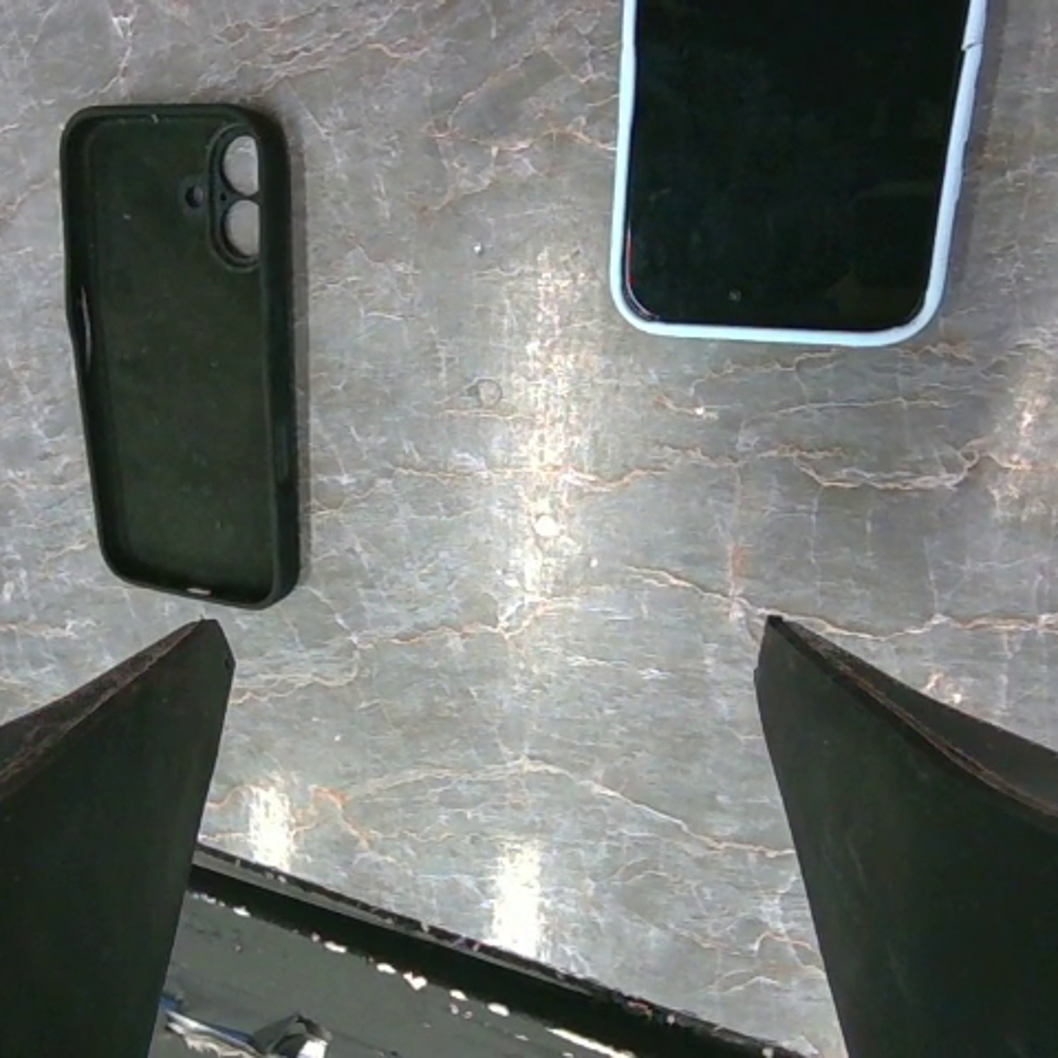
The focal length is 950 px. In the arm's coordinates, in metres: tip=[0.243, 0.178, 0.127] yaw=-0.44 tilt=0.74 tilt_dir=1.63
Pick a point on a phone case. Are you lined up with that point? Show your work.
Phone case: at (640, 320)
Going straight down, the gripper lands at: (670, 493)
Error right in the image ≈ -0.005 m
Error up in the image ≈ 0.046 m
Image right, in the arm's axes = (cos(yaw), sin(yaw)) = (cos(-0.44), sin(-0.44)) = (0.905, -0.426)
Image up, in the arm's axes = (-sin(yaw), cos(yaw)) = (0.426, 0.905)
Move = error right × image right + error up × image up = -0.005 × (0.905, -0.426) + 0.046 × (0.426, 0.905) = (0.015, 0.044) m
Goal = tip + move = (0.243, 0.178) + (0.015, 0.044) = (0.258, 0.222) m
Length of the move = √(0.015² + 0.044²) = 0.046 m
Lined up (within 0.02 m)? 0.046 ≥ 0.02, so no
